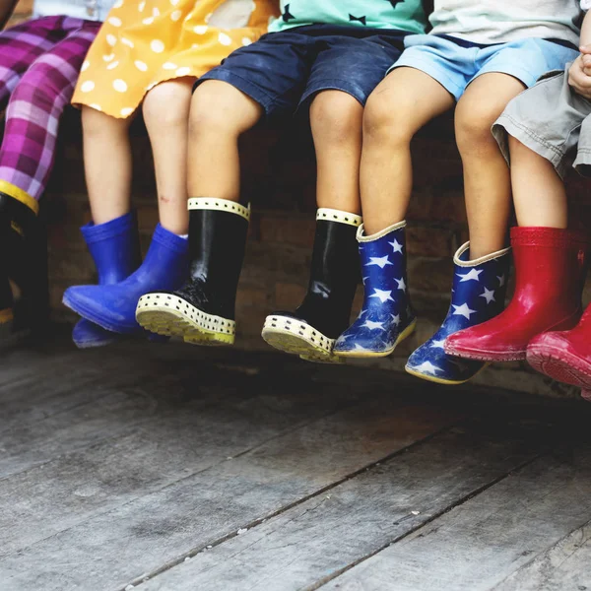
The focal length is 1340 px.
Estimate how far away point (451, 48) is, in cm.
180.7
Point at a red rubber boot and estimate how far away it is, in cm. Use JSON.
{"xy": [531, 295], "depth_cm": 165.6}
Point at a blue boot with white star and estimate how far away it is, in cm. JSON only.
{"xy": [464, 314], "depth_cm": 171.8}
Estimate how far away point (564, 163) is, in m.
1.64
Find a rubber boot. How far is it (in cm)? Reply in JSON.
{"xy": [321, 292], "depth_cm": 179.2}
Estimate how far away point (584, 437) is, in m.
1.84
